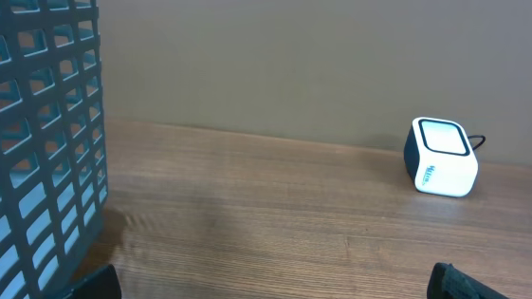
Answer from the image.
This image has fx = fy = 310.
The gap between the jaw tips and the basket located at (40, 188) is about 0.213 m.
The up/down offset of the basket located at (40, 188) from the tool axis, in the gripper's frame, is 0.036 m down.
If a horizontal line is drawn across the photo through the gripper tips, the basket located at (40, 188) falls above it.
